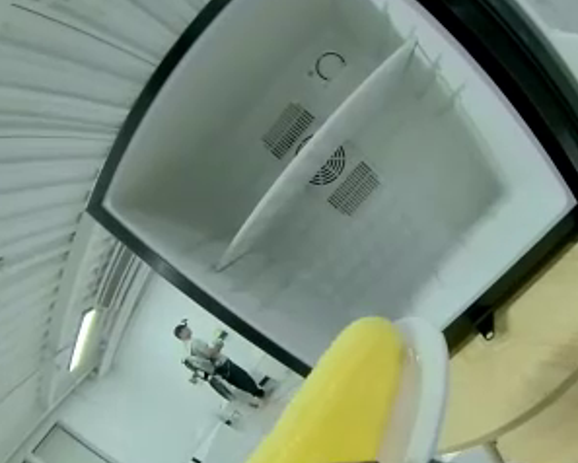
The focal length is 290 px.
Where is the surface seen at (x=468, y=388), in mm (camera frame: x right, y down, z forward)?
(191, 169, 250)

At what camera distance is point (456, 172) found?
0.459m

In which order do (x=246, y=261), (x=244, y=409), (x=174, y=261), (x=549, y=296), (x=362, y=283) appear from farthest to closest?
1. (x=244, y=409)
2. (x=362, y=283)
3. (x=246, y=261)
4. (x=174, y=261)
5. (x=549, y=296)

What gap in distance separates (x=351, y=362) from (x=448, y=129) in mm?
431

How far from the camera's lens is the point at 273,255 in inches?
21.65

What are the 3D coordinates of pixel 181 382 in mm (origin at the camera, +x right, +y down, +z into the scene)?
(-1785, 2159, 4348)

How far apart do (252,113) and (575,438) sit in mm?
900

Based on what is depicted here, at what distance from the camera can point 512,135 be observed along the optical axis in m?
0.275

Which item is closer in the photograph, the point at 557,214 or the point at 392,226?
the point at 557,214

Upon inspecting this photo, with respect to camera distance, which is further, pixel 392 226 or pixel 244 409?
pixel 244 409

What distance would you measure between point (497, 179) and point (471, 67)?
0.704 feet

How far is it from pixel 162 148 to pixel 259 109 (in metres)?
0.185

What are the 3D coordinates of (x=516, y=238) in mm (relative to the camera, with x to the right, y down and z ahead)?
(269, -8, 292)

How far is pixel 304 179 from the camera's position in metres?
0.479

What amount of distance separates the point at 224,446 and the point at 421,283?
2.658 metres

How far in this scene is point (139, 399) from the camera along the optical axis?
4486 mm

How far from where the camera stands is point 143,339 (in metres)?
4.405

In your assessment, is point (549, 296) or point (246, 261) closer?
point (549, 296)

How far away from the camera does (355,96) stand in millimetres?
326

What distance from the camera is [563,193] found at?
0.248 metres

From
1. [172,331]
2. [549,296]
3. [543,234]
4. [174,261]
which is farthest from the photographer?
[172,331]

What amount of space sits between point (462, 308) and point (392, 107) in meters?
0.344

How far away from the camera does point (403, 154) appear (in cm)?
48.2
